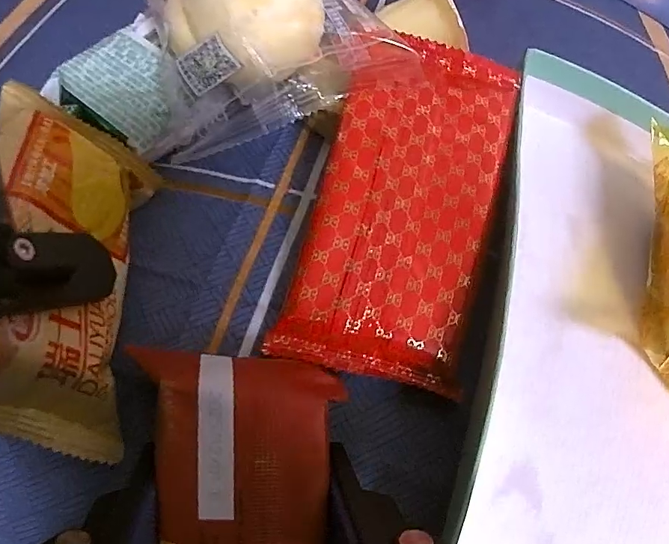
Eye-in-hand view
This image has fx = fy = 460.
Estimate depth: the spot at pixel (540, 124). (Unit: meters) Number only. 0.185
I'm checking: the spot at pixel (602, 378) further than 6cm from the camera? Yes
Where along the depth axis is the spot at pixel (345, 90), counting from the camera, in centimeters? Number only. 14.8
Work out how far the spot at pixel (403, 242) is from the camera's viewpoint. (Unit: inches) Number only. 5.4
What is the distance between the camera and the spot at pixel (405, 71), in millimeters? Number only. 148
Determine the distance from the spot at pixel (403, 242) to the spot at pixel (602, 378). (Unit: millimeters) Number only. 85
